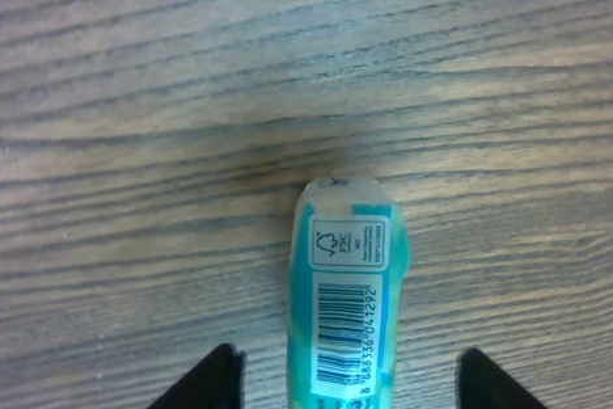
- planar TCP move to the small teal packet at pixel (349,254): left 0.2 centimetres, then up 3.0 centimetres
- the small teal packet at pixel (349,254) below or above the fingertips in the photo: above
